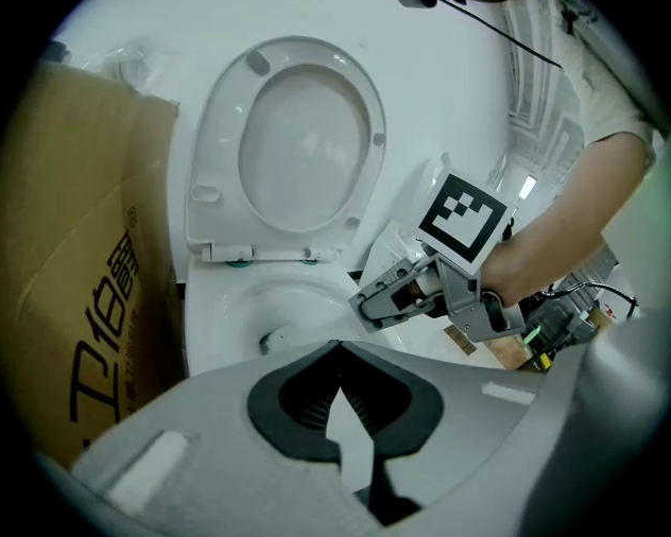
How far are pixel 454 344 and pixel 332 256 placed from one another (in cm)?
131.1

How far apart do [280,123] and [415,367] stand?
12.79 inches

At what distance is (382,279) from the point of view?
190mm

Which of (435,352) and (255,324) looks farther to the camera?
(435,352)

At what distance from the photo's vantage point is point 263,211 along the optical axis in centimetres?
25.9

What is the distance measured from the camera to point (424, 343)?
3.077ft

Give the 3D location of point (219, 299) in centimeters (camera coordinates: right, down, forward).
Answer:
(-18.0, 5.0, 21.5)

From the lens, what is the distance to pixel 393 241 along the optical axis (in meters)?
0.81

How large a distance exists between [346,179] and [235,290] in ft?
1.01

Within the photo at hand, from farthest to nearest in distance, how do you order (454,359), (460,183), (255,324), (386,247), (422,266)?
(454,359)
(386,247)
(255,324)
(422,266)
(460,183)

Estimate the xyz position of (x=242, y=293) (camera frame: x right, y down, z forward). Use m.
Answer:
(-0.174, 0.047, 0.274)

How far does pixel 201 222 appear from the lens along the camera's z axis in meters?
0.19

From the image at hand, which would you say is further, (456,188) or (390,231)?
(390,231)

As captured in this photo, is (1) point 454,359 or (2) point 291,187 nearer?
(2) point 291,187

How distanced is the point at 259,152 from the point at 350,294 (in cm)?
33.4

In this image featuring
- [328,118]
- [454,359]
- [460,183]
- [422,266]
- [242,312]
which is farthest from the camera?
[454,359]

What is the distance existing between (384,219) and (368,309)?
0.79 metres

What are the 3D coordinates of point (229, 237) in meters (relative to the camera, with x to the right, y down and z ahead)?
(-0.177, -0.052, 0.238)

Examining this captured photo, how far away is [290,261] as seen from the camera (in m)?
0.36

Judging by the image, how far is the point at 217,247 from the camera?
0.23 m

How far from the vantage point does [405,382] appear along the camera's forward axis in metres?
0.06

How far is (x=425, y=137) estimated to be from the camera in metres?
0.61

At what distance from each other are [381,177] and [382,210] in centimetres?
19.0
